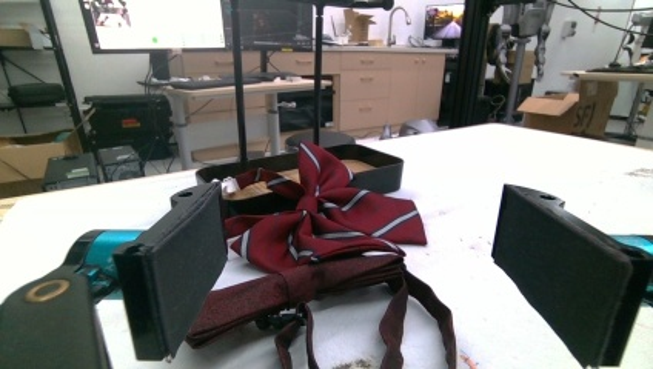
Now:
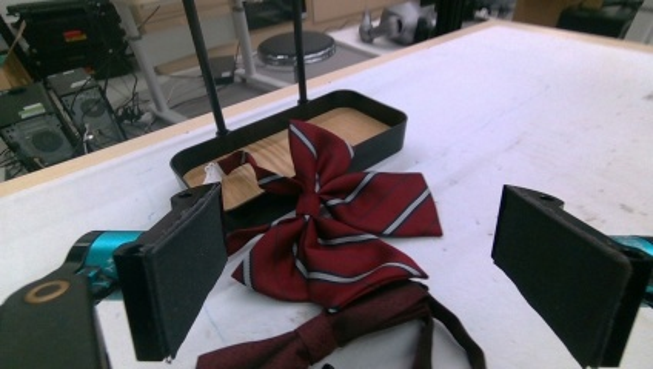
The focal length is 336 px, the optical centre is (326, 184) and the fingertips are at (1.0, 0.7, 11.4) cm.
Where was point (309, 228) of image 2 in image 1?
[305, 221]
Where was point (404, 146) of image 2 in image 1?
[401, 188]
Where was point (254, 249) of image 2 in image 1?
[254, 229]
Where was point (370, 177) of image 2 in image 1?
[364, 192]
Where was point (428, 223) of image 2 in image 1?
[415, 233]
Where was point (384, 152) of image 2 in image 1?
[382, 188]
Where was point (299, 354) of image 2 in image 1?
[279, 286]
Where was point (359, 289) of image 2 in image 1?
[340, 247]
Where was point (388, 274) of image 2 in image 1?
[368, 242]
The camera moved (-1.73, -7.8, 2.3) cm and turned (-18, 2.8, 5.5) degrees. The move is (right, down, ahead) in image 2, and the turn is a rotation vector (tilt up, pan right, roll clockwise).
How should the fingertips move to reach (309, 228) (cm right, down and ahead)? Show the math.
In image 1: (305, 221)
Lens distortion: small
Without the rotation = (305, 221) rotated by (18, -2.8, -5.5) degrees = (286, 117)
Shift in y = 117 - 228 = -111 px
Pixels from centre = 117 - 184 = -67 px
Depth = (focal length × move down - pixels from centre × move ahead) / shift = (336 × (-7.8) - (-67) × 2.3) / (-111) = (-2620.8 - (-154.1)) / (-111) = -2466.7 / (-111) = 22.2 cm
Right of the camera = (x - centre x) × depth / focal length = (309 - 326) × 22.2 / 336 = -1.1 cm
Down from the camera = (y - centre y) × depth / focal length = (228 - 184) × 22.2 / 336 = 2.9 cm
Offset = (right, down, depth) - fingertips = (-1.1, 2.9, 22.2) - (1.0, 0.7, 11.4) = (-2.1, 2.2, 10.8) cm
Between the fingers? no
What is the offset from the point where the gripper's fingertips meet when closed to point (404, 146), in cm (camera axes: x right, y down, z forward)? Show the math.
In image 1: (401, 188)
Lens distortion: small
Without the rotation = (401, 188) rotated by (18, -2.8, -5.5) degrees = (382, 73)
Shift in y = 73 - 146 = -73 px
Pixels from centre = 73 - 184 = -111 px
Depth = (focal length × move down - pixels from centre × move ahead) / shift = (336 × (-7.8) - (-111) × 2.3) / (-73) = (-2620.8 - (-255.3)) / (-73) = -2365.5 / (-73) = 32.4 cm
Right of the camera = (x - centre x) × depth / focal length = (404 - 326) × 32.4 / 336 = 7.5 cm
Down from the camera = (y - centre y) × depth / focal length = (146 - 184) × 32.4 / 336 = -3.7 cm
Offset = (right, down, depth) - fingertips = (7.5, -3.7, 32.4) - (1.0, 0.7, 11.4) = (6.5, -4.4, 21.0) cm
Between the fingers? no
